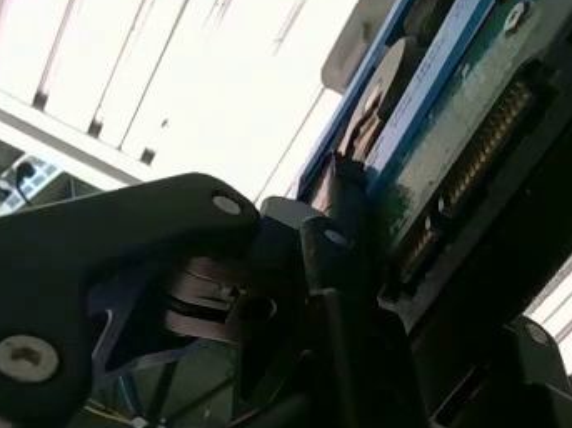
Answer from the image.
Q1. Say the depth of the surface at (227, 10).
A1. 440 millimeters

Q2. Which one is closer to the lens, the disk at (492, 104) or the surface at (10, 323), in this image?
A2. The surface at (10, 323)

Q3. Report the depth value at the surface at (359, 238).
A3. 128 millimeters

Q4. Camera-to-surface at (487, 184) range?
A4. 107 millimeters

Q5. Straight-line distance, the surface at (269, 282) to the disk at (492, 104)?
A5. 48 millimeters

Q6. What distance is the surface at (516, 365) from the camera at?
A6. 110 millimeters

